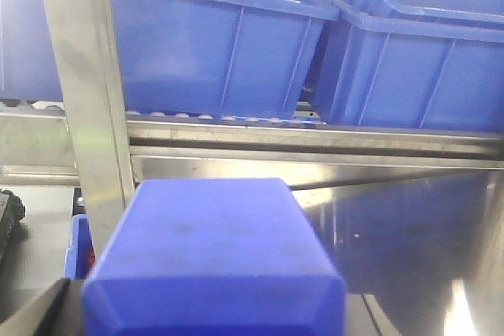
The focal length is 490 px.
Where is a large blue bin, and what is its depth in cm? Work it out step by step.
Location: (214, 286)
Endpoints: (86, 324), (342, 324)
Span in pixels = 342 - 86 = 256 px
True span: about 4.0 cm
Depth = focal length * true span / span in pixels = 490 * 4.0 / 256 = 7.7 cm
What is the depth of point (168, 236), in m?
0.10
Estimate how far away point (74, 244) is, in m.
1.03
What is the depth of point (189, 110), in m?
0.69
